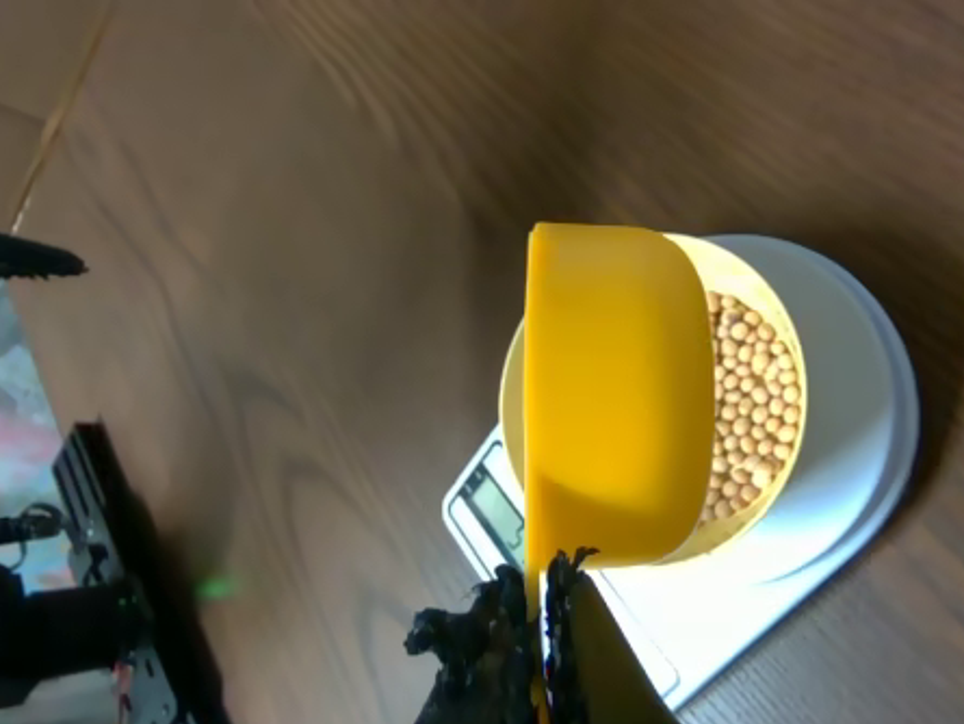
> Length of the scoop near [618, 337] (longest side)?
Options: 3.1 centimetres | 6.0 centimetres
6.0 centimetres
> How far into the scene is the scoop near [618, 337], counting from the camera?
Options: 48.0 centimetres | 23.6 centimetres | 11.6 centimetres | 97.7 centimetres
11.6 centimetres
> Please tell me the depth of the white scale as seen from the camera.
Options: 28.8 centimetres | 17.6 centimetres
28.8 centimetres
